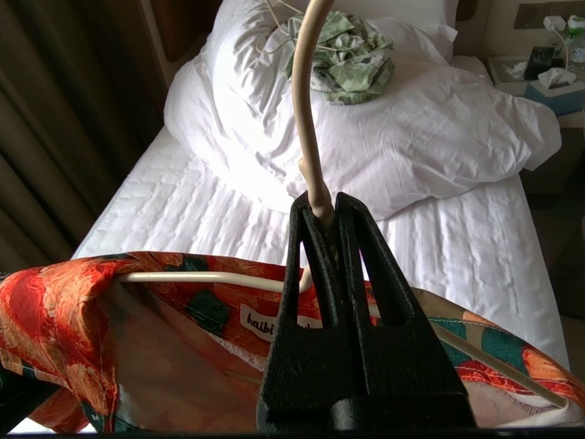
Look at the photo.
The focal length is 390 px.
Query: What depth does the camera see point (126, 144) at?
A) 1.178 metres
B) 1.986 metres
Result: B)
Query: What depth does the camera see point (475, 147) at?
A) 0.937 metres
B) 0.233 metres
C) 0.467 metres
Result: A)
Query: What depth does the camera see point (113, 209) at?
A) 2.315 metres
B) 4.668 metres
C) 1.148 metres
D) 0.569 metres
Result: C)
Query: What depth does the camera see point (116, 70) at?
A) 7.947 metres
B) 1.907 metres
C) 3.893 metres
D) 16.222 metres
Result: B)
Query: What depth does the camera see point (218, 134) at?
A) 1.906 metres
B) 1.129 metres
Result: B)
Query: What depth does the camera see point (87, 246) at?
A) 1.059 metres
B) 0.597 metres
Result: A)
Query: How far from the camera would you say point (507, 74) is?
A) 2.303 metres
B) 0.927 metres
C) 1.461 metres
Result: C)
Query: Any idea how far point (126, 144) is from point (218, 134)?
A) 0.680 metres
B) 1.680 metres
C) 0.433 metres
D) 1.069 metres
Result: D)
